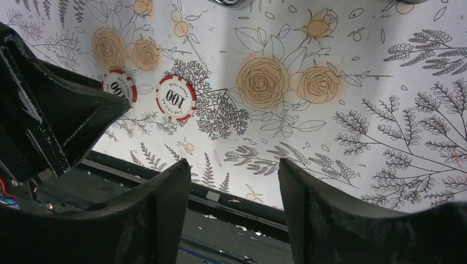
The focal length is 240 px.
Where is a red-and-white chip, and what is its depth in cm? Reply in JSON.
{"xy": [175, 95], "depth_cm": 20.7}
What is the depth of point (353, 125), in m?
0.17
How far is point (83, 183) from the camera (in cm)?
29.7
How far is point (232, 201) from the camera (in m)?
0.23
